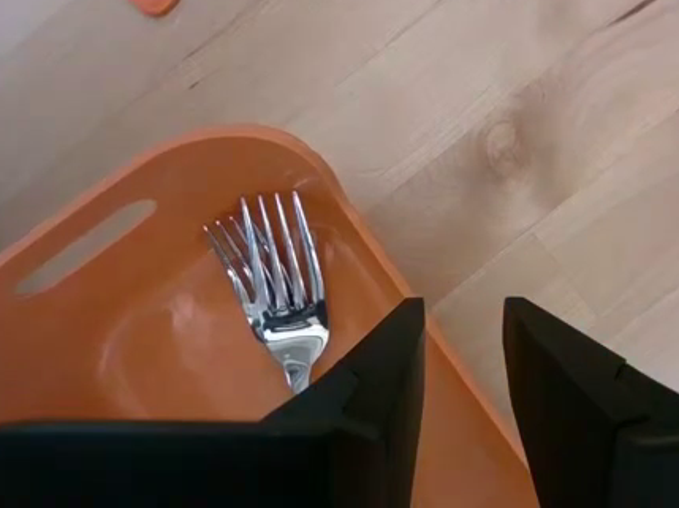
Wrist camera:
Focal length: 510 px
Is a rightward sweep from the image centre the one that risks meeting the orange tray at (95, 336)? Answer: No.
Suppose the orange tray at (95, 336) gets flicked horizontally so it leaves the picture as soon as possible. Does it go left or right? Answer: Left.
